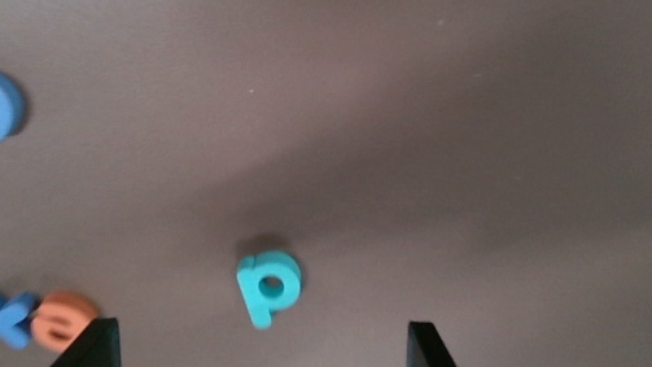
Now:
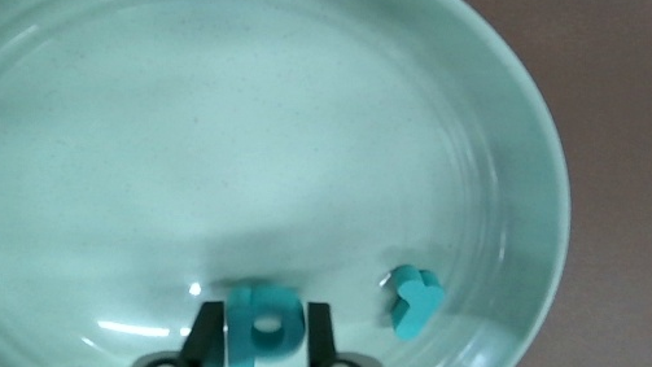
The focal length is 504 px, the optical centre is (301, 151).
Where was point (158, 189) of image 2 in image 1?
out of view
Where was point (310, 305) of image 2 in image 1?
on the gripper
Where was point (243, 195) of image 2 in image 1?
out of view
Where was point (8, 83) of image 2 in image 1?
out of view
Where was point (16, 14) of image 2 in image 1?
out of view
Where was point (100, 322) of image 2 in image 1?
out of view
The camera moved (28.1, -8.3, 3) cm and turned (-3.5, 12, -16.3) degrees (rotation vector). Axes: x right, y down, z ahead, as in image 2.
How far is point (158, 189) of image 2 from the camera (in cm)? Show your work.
Match in image 1: out of view, so can't triangulate
Estimated depth ≈ 15.0 cm
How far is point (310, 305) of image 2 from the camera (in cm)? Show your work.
Match in image 1: it moves with the camera, so can't triangulate
Estimated depth ≈ 15.5 cm
